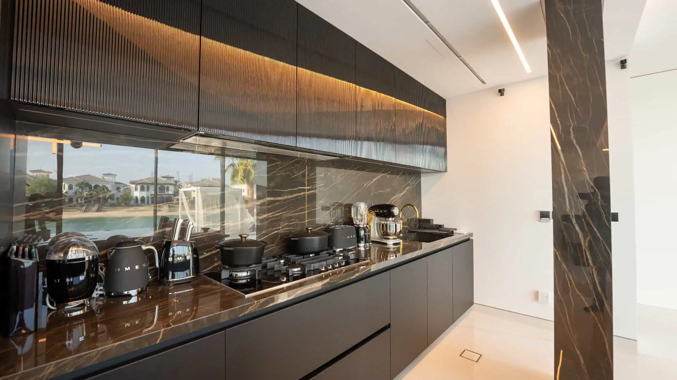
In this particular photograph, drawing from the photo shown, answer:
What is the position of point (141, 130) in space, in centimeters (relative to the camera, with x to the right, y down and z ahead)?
(-90, -27, 129)

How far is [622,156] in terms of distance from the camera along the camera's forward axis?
265cm

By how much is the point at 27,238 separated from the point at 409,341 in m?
2.25

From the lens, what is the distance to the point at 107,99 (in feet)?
3.50

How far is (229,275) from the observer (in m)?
1.47

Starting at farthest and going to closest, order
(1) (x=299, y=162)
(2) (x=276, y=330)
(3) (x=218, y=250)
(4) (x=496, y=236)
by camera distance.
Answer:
(4) (x=496, y=236)
(1) (x=299, y=162)
(3) (x=218, y=250)
(2) (x=276, y=330)

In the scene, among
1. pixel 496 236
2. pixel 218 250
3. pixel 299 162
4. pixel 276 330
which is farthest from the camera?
pixel 496 236

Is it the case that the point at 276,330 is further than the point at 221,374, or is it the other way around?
the point at 276,330

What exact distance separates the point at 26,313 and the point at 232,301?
589 mm

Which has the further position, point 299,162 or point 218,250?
point 299,162

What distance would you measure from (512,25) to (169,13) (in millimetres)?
2265

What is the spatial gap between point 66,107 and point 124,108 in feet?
0.54

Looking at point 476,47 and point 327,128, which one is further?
point 476,47

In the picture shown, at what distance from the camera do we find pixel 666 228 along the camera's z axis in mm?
3447

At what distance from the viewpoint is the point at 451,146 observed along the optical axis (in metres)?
3.66

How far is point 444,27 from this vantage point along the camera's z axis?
2113 mm

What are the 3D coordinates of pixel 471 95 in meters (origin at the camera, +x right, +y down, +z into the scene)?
(1.65, -1.18, 3.52)

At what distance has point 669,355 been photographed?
7.78ft

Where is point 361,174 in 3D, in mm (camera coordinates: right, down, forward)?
(225, -157, 2801)

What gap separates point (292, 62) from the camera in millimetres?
1749

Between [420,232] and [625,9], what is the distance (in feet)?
7.89

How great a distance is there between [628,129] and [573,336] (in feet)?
6.91

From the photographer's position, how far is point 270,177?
2.01 metres
